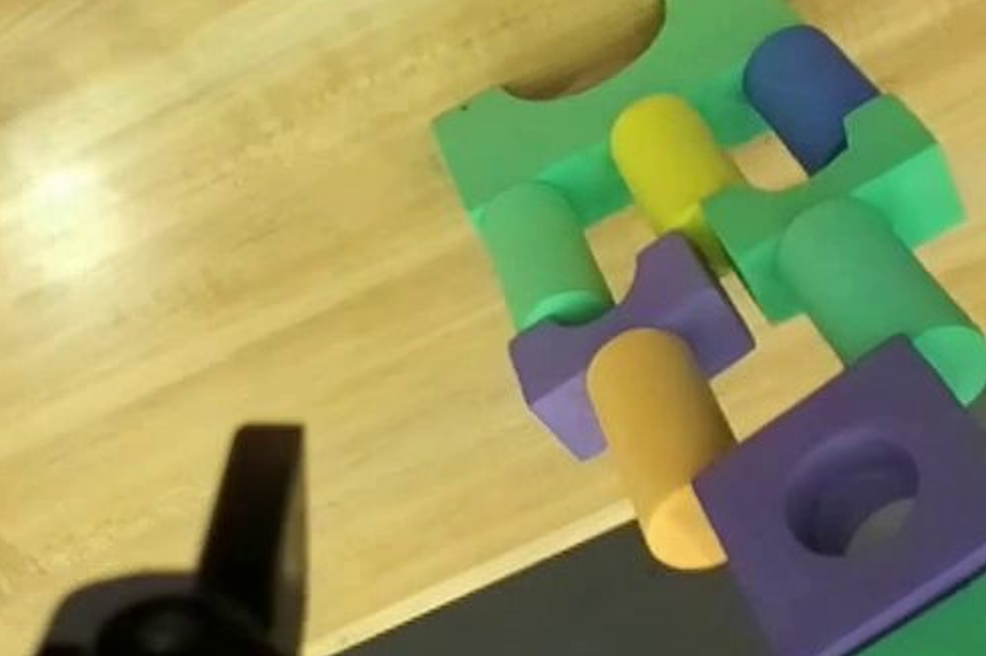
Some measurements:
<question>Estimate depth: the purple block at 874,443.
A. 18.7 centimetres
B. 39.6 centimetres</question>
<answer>B. 39.6 centimetres</answer>
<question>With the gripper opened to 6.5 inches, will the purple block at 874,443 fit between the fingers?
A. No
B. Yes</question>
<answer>B. Yes</answer>
